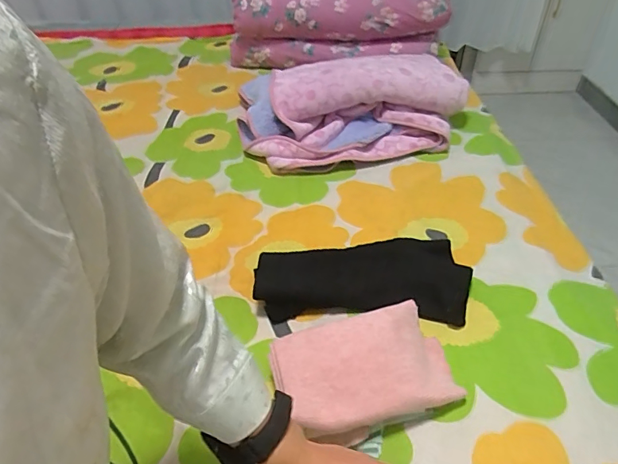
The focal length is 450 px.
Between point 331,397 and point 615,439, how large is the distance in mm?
382

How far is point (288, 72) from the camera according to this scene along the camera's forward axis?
116.6 cm

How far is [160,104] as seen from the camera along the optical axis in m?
1.313

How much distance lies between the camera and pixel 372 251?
81.9cm

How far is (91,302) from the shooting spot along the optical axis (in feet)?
0.799

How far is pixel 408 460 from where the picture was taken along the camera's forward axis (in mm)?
571

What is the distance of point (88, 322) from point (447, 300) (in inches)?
23.83

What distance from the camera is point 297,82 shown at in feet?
3.548

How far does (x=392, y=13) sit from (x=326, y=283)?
0.899m

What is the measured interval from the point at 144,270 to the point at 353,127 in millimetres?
834

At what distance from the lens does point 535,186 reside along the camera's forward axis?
0.979 meters

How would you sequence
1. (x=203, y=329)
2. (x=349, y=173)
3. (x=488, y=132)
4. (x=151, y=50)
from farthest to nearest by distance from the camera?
(x=151, y=50)
(x=488, y=132)
(x=349, y=173)
(x=203, y=329)

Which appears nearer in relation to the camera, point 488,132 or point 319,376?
point 319,376

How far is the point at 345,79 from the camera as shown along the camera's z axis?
3.411 feet

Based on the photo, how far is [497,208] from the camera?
3.038 feet

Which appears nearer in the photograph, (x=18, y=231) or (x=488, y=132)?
(x=18, y=231)

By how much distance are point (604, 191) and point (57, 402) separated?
208.1 cm

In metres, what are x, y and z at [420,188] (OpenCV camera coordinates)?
(0.250, -0.097, 1.005)

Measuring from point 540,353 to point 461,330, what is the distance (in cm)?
11.9

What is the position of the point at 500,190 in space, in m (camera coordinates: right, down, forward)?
(0.420, -0.091, 0.978)

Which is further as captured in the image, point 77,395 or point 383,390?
point 383,390

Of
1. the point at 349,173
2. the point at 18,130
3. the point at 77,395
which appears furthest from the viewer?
the point at 349,173

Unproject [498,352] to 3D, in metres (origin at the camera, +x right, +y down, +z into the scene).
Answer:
(0.289, 0.183, 0.682)
